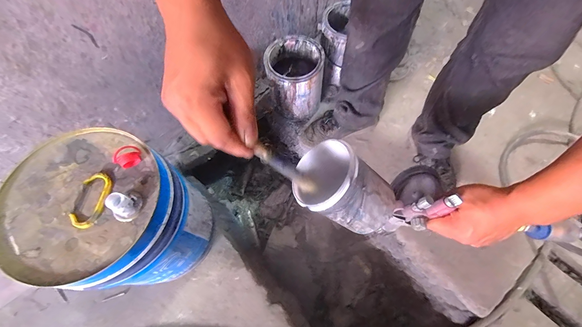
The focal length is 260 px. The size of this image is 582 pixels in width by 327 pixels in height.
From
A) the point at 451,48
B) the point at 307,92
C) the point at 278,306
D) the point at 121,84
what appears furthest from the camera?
the point at 451,48

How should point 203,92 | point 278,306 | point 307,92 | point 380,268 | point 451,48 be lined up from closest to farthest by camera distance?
point 203,92, point 278,306, point 307,92, point 380,268, point 451,48

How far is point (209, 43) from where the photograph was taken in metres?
0.187

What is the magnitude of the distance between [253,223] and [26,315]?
2.129ft

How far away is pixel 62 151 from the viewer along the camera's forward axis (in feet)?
1.492

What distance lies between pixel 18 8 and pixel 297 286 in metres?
0.927

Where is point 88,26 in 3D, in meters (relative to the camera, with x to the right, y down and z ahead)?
(-0.371, -0.252, 0.472)

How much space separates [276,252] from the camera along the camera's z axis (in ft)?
2.952

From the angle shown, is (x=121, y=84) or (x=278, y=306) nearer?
(x=121, y=84)

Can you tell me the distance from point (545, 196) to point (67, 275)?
2.080 feet

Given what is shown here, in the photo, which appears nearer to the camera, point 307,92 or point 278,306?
point 278,306

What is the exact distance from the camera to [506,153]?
799mm

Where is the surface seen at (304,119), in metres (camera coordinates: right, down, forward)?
(0.044, -0.148, 0.858)

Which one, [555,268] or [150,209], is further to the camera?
[555,268]

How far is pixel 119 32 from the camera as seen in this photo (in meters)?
0.517

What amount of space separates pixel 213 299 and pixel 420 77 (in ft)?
3.214

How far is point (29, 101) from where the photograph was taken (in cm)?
49.6

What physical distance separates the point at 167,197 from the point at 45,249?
182 mm

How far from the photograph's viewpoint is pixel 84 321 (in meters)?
0.654

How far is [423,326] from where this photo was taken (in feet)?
2.595

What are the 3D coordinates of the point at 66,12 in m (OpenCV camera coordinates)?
(-0.380, -0.256, 0.437)

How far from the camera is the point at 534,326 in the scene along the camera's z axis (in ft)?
2.070

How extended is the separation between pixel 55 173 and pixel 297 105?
57.8cm
